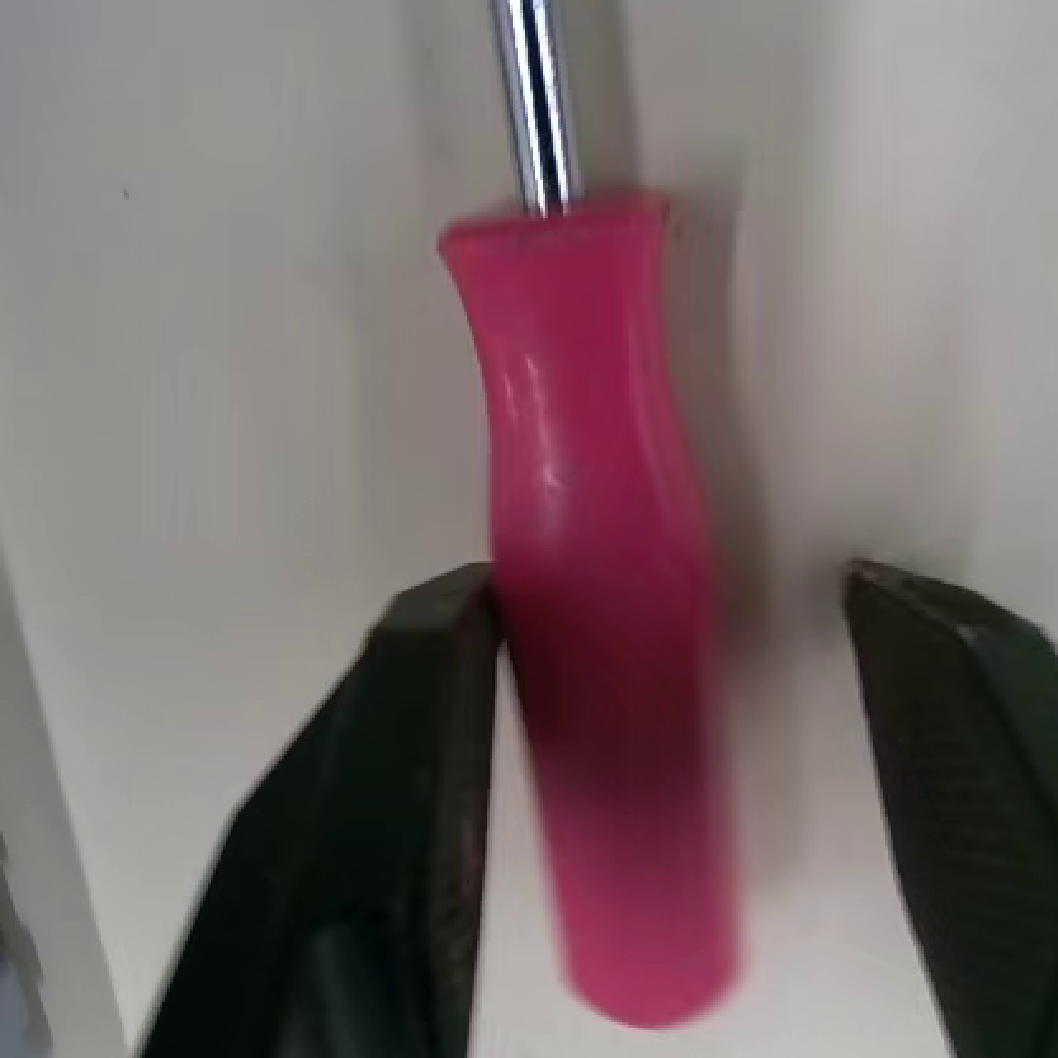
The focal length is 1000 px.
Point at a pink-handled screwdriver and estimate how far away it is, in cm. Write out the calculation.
Location: (602, 556)
Endpoints: (491, 466), (682, 441)
Span in the image = √((682 − 491)² + (466 − 441)²) = 193 px
Physical span ≈ 1.7 cm
Depth = focal length × physical span ÷ span in the image = 1000 × 1.7 ÷ 193 = 8.8 cm
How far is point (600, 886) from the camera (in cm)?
9.9
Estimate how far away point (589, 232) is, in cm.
7.7
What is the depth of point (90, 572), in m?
0.11
